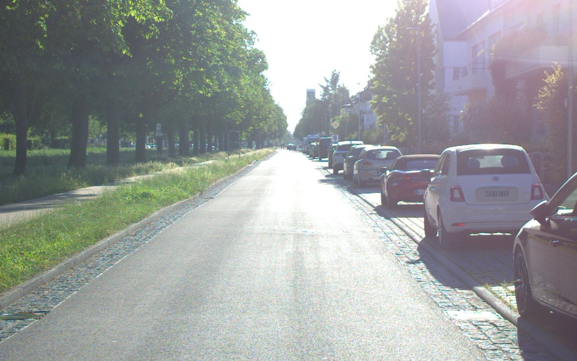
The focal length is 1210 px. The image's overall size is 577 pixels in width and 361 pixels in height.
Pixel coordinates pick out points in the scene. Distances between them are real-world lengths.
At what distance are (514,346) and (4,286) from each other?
5.40 meters

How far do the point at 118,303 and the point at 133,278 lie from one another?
2.12 m

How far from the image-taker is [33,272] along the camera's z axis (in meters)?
13.8

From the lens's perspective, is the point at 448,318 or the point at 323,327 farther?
the point at 448,318

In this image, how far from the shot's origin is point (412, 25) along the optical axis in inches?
2925

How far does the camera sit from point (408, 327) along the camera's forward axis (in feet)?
34.4

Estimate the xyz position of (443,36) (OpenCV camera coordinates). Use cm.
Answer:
(940, -866, 7315)

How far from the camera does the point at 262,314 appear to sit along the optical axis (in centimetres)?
1126

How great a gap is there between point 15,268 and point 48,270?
397mm

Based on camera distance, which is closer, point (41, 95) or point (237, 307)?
point (237, 307)

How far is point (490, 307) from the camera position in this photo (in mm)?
11923

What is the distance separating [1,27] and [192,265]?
15385 millimetres

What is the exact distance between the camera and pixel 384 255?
17.0m

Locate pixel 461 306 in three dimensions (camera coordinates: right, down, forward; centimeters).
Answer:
(172, 123, 1197)

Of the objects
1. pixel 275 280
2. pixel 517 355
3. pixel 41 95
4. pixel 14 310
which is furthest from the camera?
pixel 41 95

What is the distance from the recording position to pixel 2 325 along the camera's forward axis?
10899mm

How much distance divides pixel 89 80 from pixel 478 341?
36519 millimetres

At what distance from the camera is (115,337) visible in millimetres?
9985

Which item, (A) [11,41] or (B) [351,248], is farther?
(A) [11,41]

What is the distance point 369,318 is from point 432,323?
593 millimetres

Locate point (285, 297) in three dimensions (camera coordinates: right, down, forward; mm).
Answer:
(-32, 1186, 12371)

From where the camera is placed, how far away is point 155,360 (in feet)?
28.5

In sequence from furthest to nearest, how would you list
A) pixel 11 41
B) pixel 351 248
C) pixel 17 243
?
pixel 11 41 → pixel 351 248 → pixel 17 243
